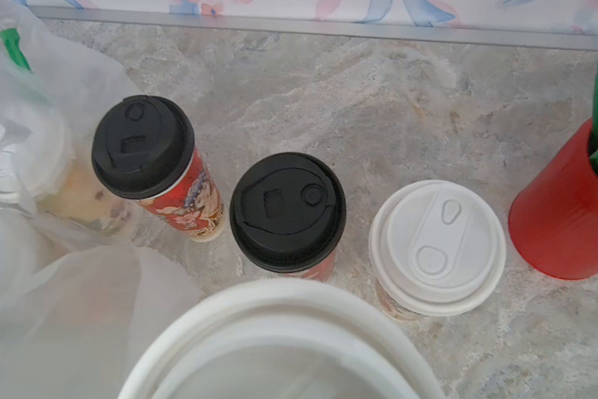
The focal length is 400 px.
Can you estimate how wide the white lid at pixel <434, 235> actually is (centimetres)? About 8.9 cm.
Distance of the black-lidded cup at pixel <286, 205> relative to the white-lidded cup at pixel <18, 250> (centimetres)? Looks like 22.1 cm.
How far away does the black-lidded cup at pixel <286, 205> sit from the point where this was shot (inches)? The camera is 11.8 in from the black-lidded cup at pixel <286, 205>.
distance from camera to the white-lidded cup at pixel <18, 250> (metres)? Approximately 0.328 m.
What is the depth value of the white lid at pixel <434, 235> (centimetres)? I'd estimate 27.5 cm.
